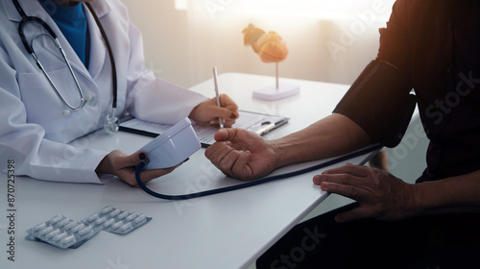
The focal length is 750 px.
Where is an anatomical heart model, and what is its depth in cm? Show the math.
Pixel: (269, 55)
Opposite edges: (252, 24), (281, 97)
Span in pixels = sqrt((281 - 252)^2 + (97 - 24)^2) = 79 px
Physical span: about 17.0 cm
Depth = focal length * physical span / span in pixels = 750 * 17.0 / 79 = 161.4 cm
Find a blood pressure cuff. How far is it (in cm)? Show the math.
Pixel: (379, 103)
Opposite edges: (371, 61), (390, 146)
Span in pixels = sqrt((390 - 371)^2 + (146 - 61)^2) = 87 px
Physical span: about 15.1 cm
Depth = focal length * physical span / span in pixels = 750 * 15.1 / 87 = 130.2 cm
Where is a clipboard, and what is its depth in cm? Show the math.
Pixel: (207, 132)
Opposite edges: (119, 128), (288, 120)
Span in pixels = sqrt((288 - 119)^2 + (128 - 120)^2) = 169 px
Physical span: about 31.7 cm
Depth = focal length * physical span / span in pixels = 750 * 31.7 / 169 = 140.7 cm
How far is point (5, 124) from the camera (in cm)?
118.7
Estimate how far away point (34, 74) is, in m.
1.25
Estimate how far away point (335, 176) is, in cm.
116.0
